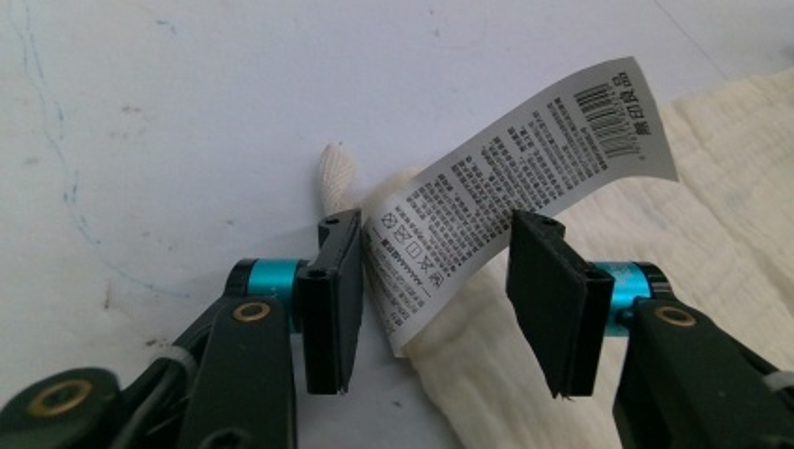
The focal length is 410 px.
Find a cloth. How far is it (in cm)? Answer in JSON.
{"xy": [706, 225], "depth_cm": 15.9}
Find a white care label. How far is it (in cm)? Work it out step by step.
Location: (577, 139)
Opposite edges: (371, 286), (654, 105)
Apparent span = sqrt((654 - 371)**2 + (286 - 105)**2) = 336 px
Physical span ~ 8.5 cm
Depth = focal length * physical span / apparent span = 410 * 8.5 / 336 = 10.4 cm
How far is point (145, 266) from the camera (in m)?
0.097
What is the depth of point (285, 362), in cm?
5.5
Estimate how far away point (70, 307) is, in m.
0.089
